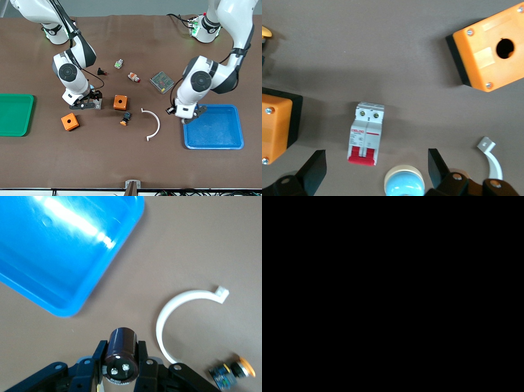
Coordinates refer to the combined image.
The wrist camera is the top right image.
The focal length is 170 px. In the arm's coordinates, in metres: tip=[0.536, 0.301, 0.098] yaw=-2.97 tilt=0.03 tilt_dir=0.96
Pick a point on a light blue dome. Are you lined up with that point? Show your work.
Light blue dome: pixel (404, 181)
Spot straight below the gripper: (379, 135)
Error right in the image: about 0.033 m
Error up in the image: about -0.088 m
Image right, in the arm's axes = (cos(yaw), sin(yaw)) = (cos(-2.97), sin(-2.97)) = (-0.985, -0.171)
Image up, in the arm's axes = (-sin(yaw), cos(yaw)) = (0.171, -0.985)
Move = error right * image right + error up * image up = 0.033 * (-0.985, -0.171) + (-0.088) * (0.171, -0.985) = (-0.048, 0.081) m
Target = tip + move = (0.536, 0.301) + (-0.048, 0.081) = (0.488, 0.382) m
Length of the move = sqrt((-0.048)^2 + 0.081^2) = 0.094 m
Lined up (within 0.02 m)? 0.094 >= 0.02, so no
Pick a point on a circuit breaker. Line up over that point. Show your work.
Circuit breaker: pixel (364, 134)
Spot straight below the gripper: (379, 135)
Error right in the image: about -0.017 m
Error up in the image: about 0.002 m
Image right, in the arm's axes = (cos(yaw), sin(yaw)) = (cos(-2.97), sin(-2.97)) = (-0.985, -0.171)
Image up, in the arm's axes = (-sin(yaw), cos(yaw)) = (0.171, -0.985)
Move = error right * image right + error up * image up = -0.017 * (-0.985, -0.171) + 0.002 * (0.171, -0.985) = (0.017, 0.001) m
Target = tip + move = (0.536, 0.301) + (0.017, 0.001) = (0.553, 0.302) m
Length of the move = sqrt(0.017^2 + 0.001^2) = 0.017 m
Lined up before moving (within 0.02 m)? 0.017 < 0.02, so yes
